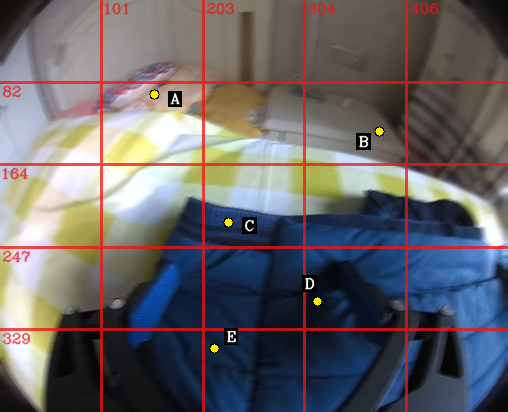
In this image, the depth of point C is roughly 123 mm.
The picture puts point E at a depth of 94 mm.
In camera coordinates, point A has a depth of 517 mm.
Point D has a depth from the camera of 106 mm.
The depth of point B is 572 mm.
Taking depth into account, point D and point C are 75 mm apart.
